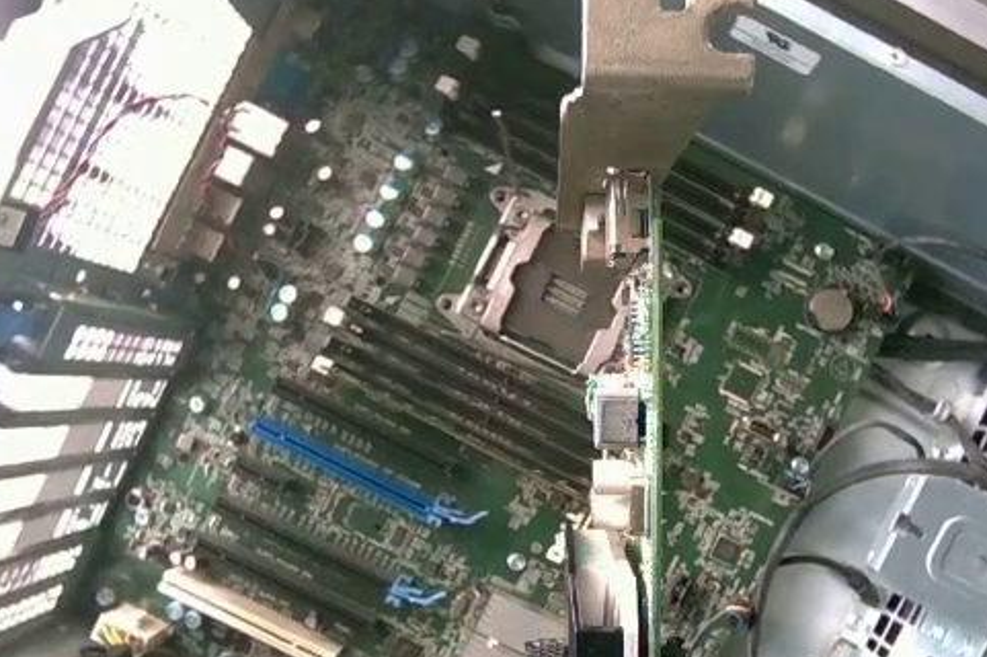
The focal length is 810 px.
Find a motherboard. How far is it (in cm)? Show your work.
Location: (356, 493)
Edges: (192, 274), (774, 550)
Size in pixels = √((774 - 192)² + (550 - 274)²) = 644 px
Physical size ≈ 29.6 cm
Distance = focal length · physical size / size in pixels = 810 · 29.6 / 644 = 37.2 cm
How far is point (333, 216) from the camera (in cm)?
37.2
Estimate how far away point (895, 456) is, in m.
0.39
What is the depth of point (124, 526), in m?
0.38
